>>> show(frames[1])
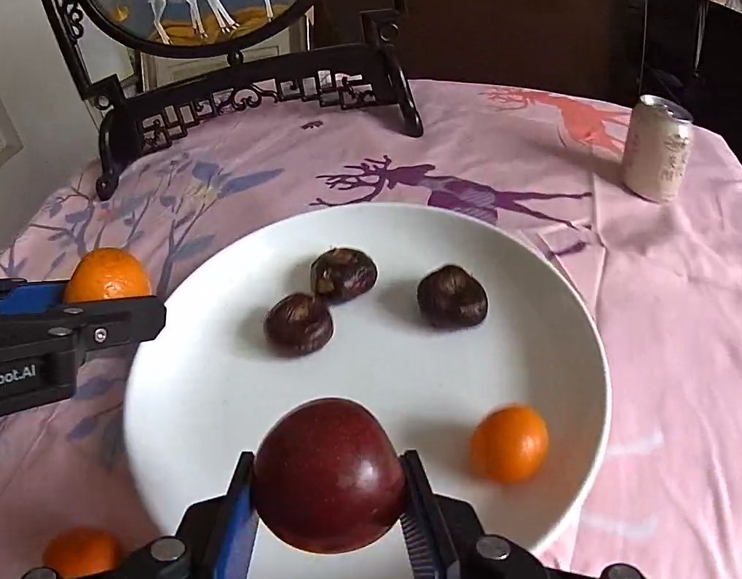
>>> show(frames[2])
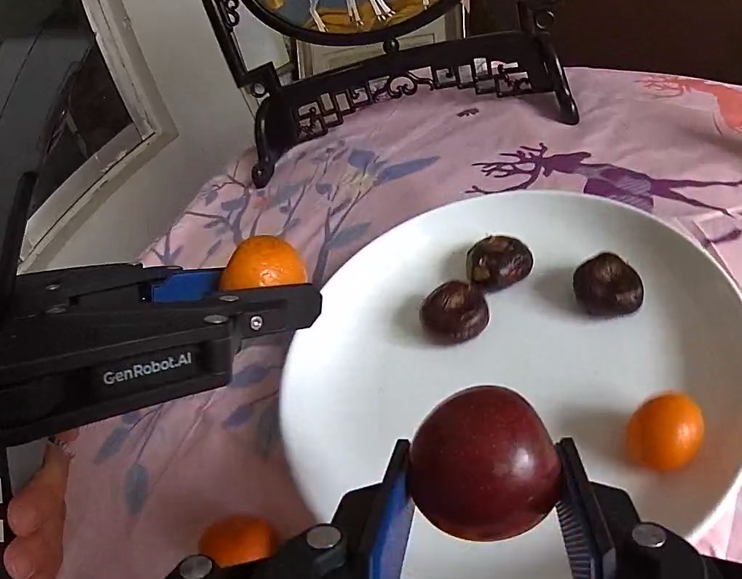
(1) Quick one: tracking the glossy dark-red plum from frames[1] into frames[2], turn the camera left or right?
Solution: right
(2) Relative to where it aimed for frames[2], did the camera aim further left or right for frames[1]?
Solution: right
